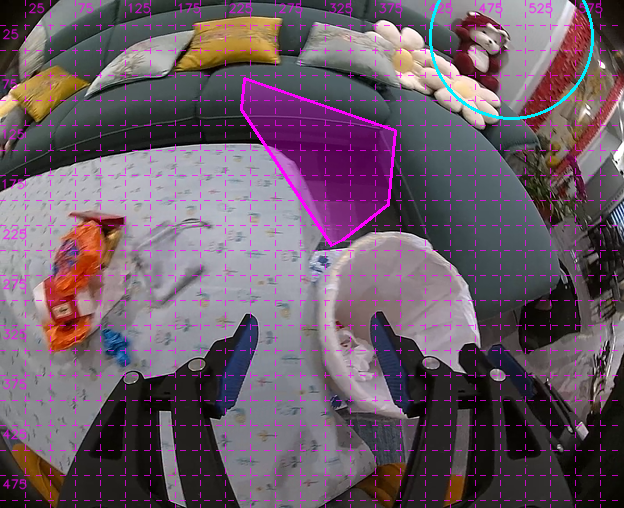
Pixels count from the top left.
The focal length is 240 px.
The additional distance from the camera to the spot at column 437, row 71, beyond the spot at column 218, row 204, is 584 mm.
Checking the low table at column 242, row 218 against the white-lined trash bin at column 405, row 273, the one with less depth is the low table.
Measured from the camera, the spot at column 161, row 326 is 231 mm away.
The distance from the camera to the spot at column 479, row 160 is 702 mm.
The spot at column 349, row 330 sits 462 mm from the camera.
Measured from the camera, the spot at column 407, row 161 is 677 mm away.
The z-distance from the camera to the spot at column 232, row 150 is 395 mm.
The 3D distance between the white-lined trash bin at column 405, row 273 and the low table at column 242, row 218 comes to 279 mm.
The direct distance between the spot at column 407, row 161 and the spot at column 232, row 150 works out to 538 mm.
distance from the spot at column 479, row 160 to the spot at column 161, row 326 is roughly 1039 mm
